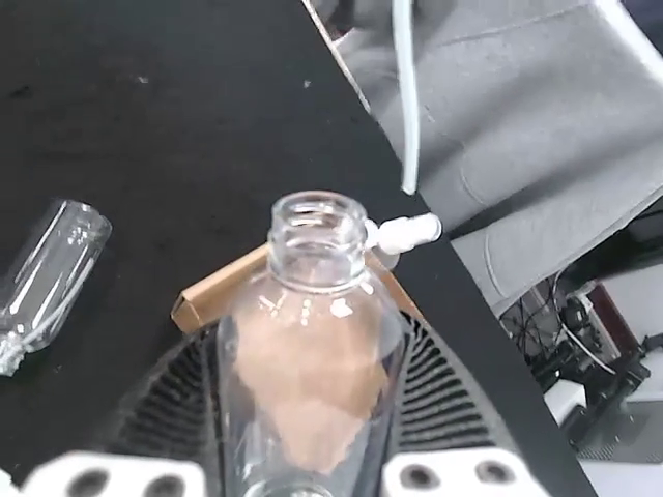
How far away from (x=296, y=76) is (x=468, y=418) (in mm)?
451

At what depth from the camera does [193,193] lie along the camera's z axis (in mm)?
390

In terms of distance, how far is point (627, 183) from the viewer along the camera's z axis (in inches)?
20.44

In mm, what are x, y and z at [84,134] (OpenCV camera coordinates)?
(-188, -86, 367)

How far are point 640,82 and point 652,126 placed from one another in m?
0.050

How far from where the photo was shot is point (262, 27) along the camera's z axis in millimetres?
489

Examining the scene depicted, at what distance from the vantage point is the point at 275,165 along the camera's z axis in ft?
1.433

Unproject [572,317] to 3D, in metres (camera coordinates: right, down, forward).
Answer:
(0.615, 0.183, 1.176)

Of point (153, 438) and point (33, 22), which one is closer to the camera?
point (153, 438)

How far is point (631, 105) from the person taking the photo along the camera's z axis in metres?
0.499

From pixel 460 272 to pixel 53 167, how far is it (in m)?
0.384

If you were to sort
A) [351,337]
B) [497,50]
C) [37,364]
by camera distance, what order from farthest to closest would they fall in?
[497,50] > [37,364] > [351,337]

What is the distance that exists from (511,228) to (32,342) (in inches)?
21.20

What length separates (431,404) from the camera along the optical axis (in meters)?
0.096

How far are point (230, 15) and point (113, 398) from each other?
0.374 meters

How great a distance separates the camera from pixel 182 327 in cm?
34.3

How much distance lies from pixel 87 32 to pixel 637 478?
3.327 feet

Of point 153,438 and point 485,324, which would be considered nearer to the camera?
point 153,438

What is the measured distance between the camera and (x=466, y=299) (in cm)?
48.6

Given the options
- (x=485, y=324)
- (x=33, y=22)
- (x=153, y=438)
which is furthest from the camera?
(x=485, y=324)

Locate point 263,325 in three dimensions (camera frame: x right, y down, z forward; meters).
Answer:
(-0.014, 0.019, 0.108)

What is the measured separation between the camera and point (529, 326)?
1117 mm

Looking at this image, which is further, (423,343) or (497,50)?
(497,50)
